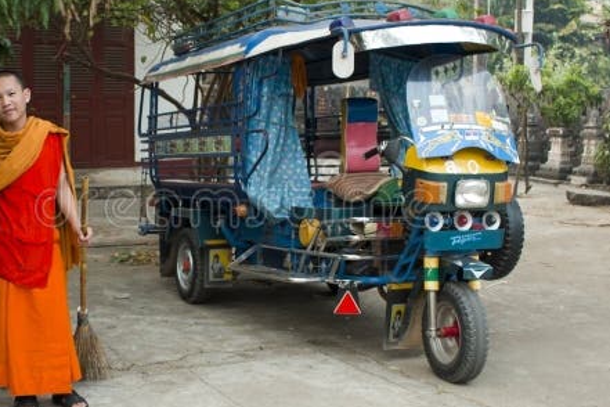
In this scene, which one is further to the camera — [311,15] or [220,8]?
[220,8]

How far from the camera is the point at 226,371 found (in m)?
5.70

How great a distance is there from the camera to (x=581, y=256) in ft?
33.3

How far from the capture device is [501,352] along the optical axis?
20.6 feet

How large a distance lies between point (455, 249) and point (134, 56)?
10.1 m

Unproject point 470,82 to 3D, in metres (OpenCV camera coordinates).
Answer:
(1.02, -0.75, 6.05)

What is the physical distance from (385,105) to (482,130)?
1.15 meters

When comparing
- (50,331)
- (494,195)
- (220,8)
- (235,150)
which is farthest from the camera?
(220,8)

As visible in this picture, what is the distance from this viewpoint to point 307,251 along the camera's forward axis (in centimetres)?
620

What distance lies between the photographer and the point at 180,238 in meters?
7.84

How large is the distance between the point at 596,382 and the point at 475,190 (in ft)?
4.31

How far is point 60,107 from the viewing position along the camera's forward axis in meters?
14.3

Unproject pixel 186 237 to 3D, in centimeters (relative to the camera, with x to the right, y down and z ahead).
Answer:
(-95, 27, 768)

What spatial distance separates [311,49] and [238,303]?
2109 millimetres

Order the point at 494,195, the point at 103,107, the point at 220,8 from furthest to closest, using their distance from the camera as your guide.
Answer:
the point at 103,107 → the point at 220,8 → the point at 494,195

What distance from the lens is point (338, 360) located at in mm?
6002

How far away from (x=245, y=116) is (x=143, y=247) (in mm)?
4097

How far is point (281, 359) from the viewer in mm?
6007

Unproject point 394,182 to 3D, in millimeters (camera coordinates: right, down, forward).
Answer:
(565, -136, 6160)

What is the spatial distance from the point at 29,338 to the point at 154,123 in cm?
377

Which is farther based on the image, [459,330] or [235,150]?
[235,150]

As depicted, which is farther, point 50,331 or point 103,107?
point 103,107

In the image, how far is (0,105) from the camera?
464cm
